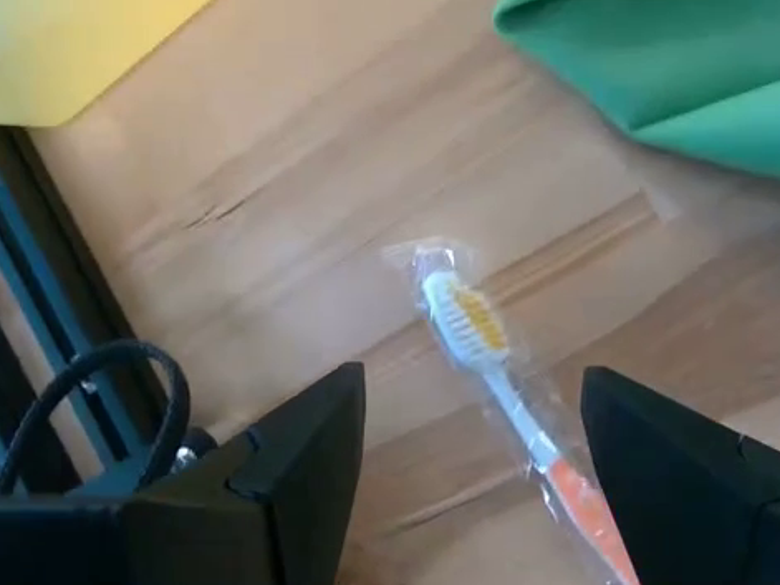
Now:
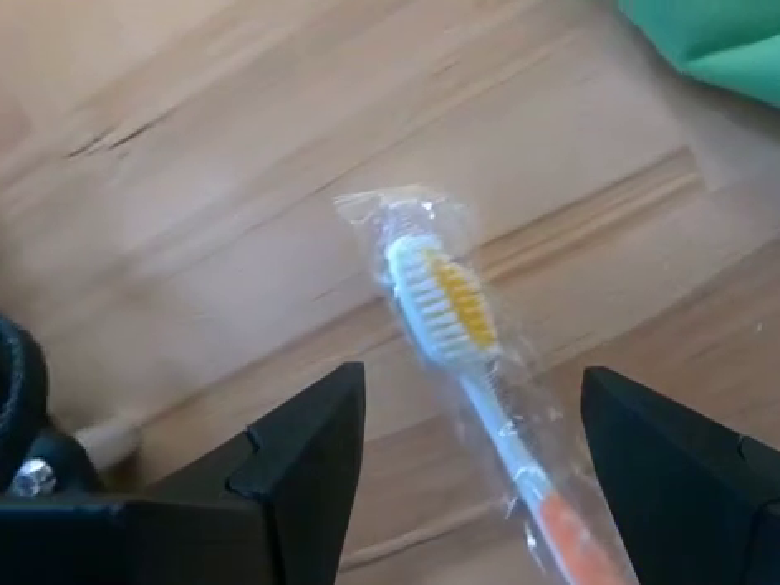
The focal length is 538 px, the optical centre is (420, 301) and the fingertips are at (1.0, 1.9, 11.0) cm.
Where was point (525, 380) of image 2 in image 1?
[532, 373]
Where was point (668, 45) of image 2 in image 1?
[618, 120]
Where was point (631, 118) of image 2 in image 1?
[599, 172]
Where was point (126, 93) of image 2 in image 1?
[226, 180]
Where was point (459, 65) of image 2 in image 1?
[467, 144]
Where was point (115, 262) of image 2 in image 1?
[224, 303]
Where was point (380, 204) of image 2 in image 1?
[415, 252]
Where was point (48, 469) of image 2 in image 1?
[191, 454]
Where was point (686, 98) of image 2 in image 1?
[640, 155]
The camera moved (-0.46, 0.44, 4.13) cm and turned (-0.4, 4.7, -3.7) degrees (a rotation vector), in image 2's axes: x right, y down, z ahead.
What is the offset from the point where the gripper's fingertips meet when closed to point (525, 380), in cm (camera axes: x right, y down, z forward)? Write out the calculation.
In image 1: (532, 373)
Lens distortion: small
Corrected for the turn = (532, 373) rotated by (0.4, -4.7, 3.7) degrees = (482, 374)
Disparity in x = 482 − 525 = -43 px
Pixels from centre = 482 − 420 = 62 px
Depth = (focal length × move right − pixels from centre × move ahead) / disparity = (538 × (-0.46) − 62 × 4.13) / (-43) = (-247.48 − 256.06) / (-43) = -503.54 / (-43) = 11.7 cm
Right of the camera = (x − centre x) × depth / focal length = (525 − 420) × 11.7 / 538 = 2.3 cm
Down from the camera = (y − centre y) × depth / focal length = (380 − 301) × 11.7 / 538 = 1.7 cm
From the fingertips = (right, down, depth) − fingertips = (2.3, 1.7, 11.7) − (1.0, 1.9, 11.0) = (1.3, -0.2, 0.7) cm
Would closing now pinch that exact spot? maybe
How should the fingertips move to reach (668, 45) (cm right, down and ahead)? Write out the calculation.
In image 1: (618, 120)
Lens distortion: small
Corrected for the turn = (618, 120) rotated by (0.4, -4.7, 3.7) degrees = (581, 132)
Disparity in x = 581 − 668 = -87 px
Pixels from centre = 581 − 420 = 161 px
Depth = (focal length × move right − pixels from centre × move ahead) / disparity = (538 × (-0.46) − 161 × 4.13) / (-87) = (-247.48 − 664.93) / (-87) = -912.41 / (-87) = 10.5 cm
Right of the camera = (x − centre x) × depth / focal length = (668 − 420) × 10.5 / 538 = 4.8 cm
Down from the camera = (y − centre y) × depth / focal length = (45 − 301) × 10.5 / 538 = -5.0 cm
From the fingertips = (right, down, depth) − fingertips = (4.8, -5.0, 10.5) − (1.0, 1.9, 11.0) = (3.8, -6.9, -0.5) cm
Would closing now pinch that exact spot? no
